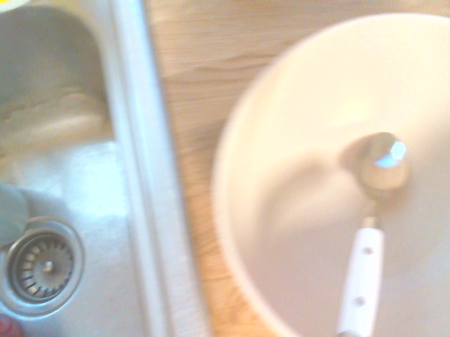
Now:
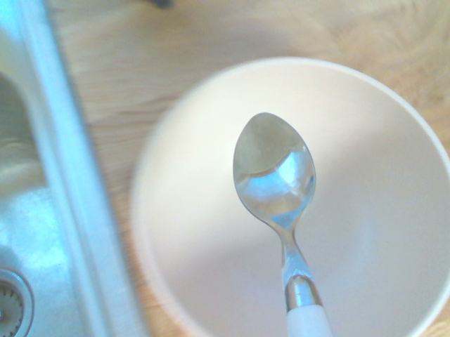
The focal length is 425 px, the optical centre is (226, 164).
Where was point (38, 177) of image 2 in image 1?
[97, 131]
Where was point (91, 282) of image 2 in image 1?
[152, 247]
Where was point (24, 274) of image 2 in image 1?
[76, 228]
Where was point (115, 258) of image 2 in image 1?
[179, 225]
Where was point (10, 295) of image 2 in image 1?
[61, 248]
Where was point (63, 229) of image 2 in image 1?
[127, 188]
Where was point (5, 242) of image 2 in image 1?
[59, 194]
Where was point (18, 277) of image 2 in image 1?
[70, 230]
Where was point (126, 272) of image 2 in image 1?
[189, 241]
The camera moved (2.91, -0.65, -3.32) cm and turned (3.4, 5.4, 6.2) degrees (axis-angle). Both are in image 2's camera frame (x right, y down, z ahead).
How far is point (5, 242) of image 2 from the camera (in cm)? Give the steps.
In image 1: (59, 194)
Lens distortion: small
With the camera's turn undone = (59, 194) rotated by (-3.4, -5.4, -6.2) degrees = (15, 242)
Disparity in x = 15 - 5 = 10 px
Pixels from centre = 15 - 226 = -211 px
Depth = (focal length * move right - pixels from centre * move ahead) / disparity = (425 * 2.91 - (-211) * (-3.32)) / 10 = (1236.75 - 700.52) / 10 = 536.23 / 10 = 53.6 cm
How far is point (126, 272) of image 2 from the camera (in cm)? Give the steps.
In image 1: (189, 241)
Lens distortion: small
With the camera's turn undone = (189, 241) rotated by (-3.4, -5.4, -6.2) degrees = (158, 274)
Disparity in x = 158 - 126 = 32 px
Pixels from centre = 158 - 226 = -68 px
Depth = (focal length * move right - pixels from centre * move ahead) / disparity = (425 * 2.91 - (-68) * (-3.32)) / 32 = (1236.75 - 225.76) / 32 = 1010.99 / 32 = 31.6 cm
